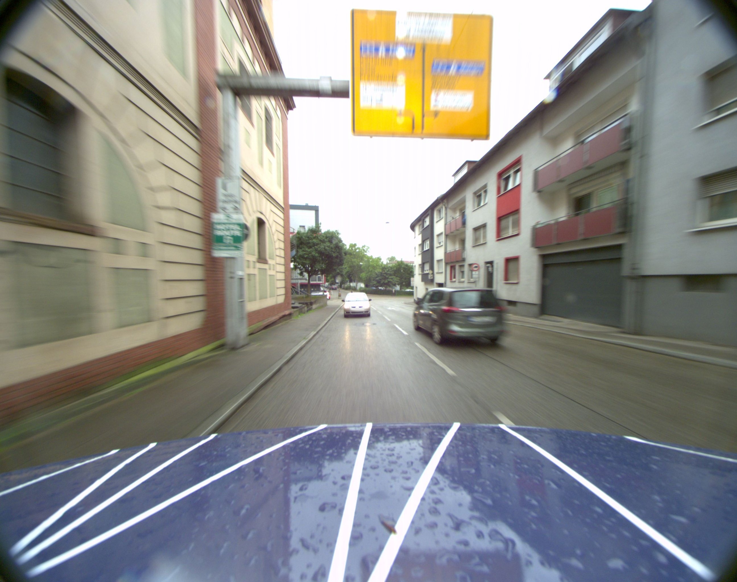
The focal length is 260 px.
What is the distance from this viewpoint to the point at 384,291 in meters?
71.6

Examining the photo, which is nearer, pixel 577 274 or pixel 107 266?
pixel 107 266

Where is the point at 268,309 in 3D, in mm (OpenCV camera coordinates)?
(-4166, 655, 10660)

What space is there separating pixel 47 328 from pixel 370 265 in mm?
69427

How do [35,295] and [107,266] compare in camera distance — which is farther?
[107,266]

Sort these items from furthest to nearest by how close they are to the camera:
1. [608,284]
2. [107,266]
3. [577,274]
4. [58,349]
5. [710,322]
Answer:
[577,274]
[608,284]
[710,322]
[107,266]
[58,349]

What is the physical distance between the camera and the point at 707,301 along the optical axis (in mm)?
6850

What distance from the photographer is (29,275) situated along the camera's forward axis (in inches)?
118

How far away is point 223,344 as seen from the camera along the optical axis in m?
6.45

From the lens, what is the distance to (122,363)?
4099 millimetres

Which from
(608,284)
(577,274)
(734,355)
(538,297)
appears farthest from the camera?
(538,297)

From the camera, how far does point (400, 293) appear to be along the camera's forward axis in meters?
73.7

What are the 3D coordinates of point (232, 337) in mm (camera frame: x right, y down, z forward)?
(-4104, 1291, 7728)

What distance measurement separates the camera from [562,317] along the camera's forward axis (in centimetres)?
1196

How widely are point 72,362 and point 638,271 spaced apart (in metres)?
13.7

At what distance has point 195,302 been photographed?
19.6ft

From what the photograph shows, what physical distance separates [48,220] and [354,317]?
1362 centimetres

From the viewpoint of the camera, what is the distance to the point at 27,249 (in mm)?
2962

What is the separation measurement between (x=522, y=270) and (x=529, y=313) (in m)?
2.38

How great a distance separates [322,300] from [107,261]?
22.7m

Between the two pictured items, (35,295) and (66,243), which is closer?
(35,295)

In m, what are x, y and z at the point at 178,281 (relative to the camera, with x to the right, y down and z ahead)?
(-4.00, -0.26, 5.41)

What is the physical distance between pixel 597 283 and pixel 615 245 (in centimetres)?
172
